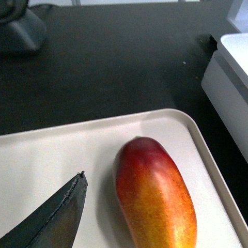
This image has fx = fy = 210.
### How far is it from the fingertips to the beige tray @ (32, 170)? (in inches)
That's about 7.2 in.

